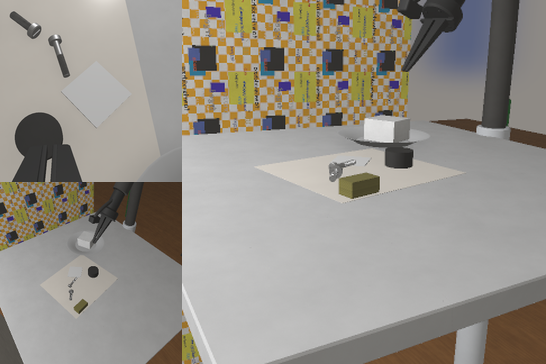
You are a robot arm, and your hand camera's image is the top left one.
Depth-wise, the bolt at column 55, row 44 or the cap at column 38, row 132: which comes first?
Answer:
The cap.
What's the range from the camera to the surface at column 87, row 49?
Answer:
Approx. 0.315 meters.
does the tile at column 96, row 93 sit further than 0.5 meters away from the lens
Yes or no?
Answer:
No.
